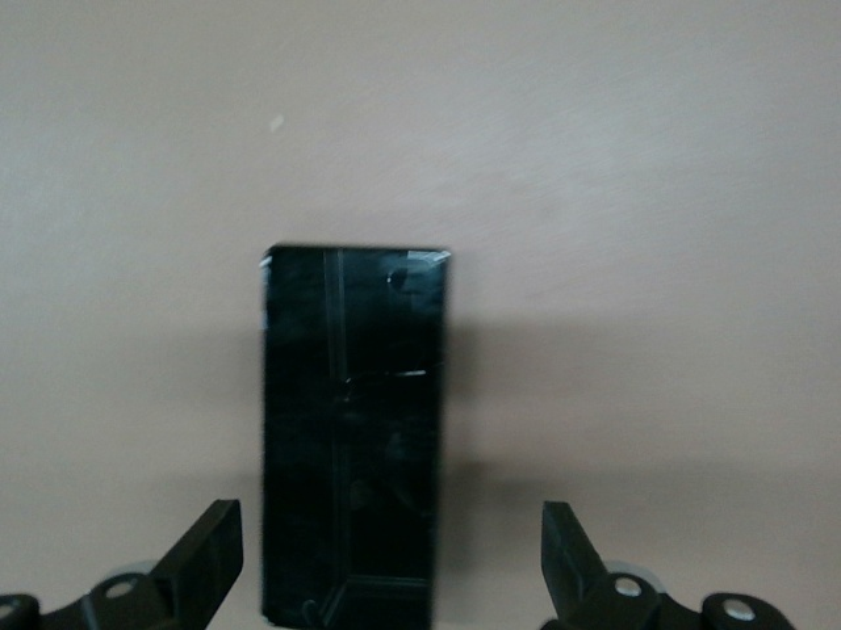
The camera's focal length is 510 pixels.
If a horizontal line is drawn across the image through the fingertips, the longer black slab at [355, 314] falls above it.
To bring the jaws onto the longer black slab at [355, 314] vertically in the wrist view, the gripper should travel 6.3 cm up.
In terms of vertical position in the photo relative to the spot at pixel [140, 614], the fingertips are further up.
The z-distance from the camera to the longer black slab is 17.7 cm.
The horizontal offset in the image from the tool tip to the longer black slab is 1.4 cm left.
